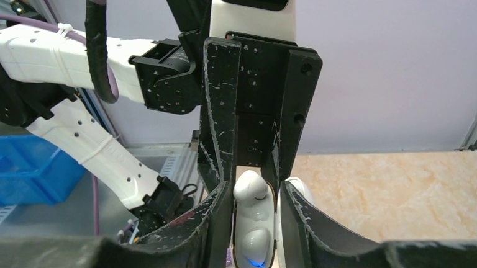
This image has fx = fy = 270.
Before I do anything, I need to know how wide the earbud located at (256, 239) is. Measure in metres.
0.014 metres.
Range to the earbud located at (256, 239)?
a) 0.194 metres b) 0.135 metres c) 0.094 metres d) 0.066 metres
b) 0.135 metres
